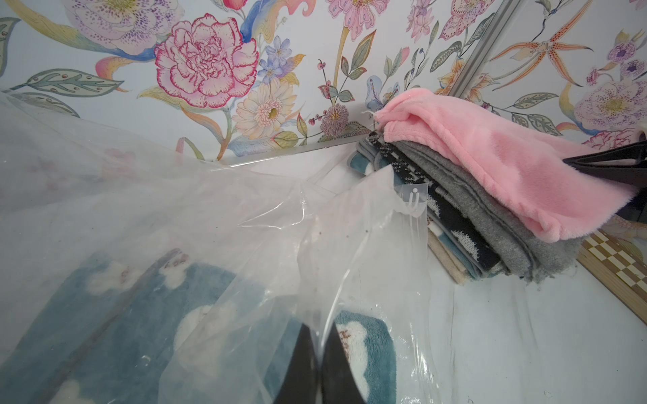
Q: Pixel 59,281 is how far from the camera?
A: about 259 millimeters
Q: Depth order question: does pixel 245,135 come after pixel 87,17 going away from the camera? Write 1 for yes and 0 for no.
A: 1
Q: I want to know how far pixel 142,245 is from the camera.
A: about 306 millimeters
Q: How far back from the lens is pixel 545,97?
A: about 604 millimeters
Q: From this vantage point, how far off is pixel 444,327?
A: about 327 millimeters
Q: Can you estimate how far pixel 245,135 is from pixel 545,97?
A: about 779 millimeters
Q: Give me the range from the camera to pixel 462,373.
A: about 293 millimeters
